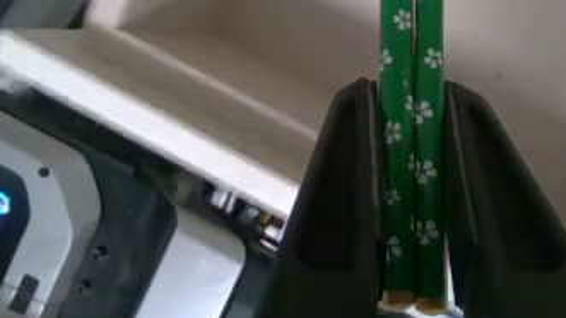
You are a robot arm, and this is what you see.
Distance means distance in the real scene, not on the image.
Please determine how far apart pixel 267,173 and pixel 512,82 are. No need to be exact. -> About 215 mm.
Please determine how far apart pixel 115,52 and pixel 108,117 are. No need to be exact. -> About 44 mm.
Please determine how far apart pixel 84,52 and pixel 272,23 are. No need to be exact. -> About 176 mm.
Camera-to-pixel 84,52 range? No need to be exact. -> About 275 mm.
